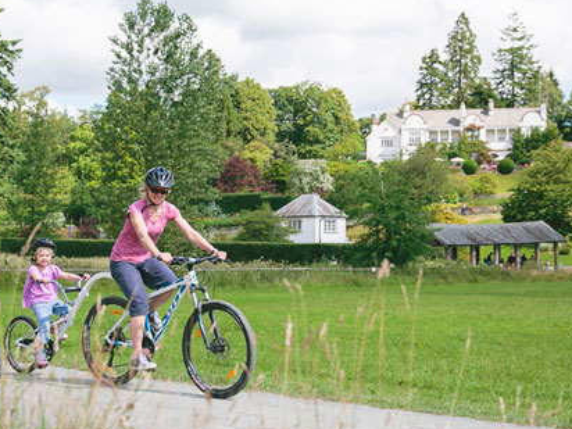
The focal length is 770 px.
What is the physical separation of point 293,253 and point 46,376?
32003mm

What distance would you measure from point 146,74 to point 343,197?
2705 cm

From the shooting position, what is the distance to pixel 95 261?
31.5m

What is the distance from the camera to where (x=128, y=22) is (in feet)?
134

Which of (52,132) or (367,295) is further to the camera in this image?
(52,132)

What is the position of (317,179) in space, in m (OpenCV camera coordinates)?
(2.91, -3.27, 73.09)

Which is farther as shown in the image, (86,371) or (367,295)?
(367,295)

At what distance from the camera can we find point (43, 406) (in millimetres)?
4471

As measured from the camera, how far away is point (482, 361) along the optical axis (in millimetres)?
11462

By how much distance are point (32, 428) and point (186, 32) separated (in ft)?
132

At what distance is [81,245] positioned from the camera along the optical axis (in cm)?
4103

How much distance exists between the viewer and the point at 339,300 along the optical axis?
75.9 ft

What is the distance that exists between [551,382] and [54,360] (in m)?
6.12

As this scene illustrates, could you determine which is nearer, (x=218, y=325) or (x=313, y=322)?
(x=218, y=325)

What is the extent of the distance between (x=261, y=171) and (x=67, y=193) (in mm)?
26831

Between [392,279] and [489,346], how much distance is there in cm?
1936

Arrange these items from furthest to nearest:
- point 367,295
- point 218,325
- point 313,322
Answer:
point 367,295 > point 313,322 > point 218,325

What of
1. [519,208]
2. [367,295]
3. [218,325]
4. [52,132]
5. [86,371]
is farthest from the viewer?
[519,208]

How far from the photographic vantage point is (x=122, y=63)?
133 feet

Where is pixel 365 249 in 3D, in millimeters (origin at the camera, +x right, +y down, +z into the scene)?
(3738, 1636, 36588)

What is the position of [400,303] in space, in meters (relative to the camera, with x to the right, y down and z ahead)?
(3.20, 2.50, 21.86)

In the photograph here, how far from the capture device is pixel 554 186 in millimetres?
63038

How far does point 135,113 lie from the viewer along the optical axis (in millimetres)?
37422
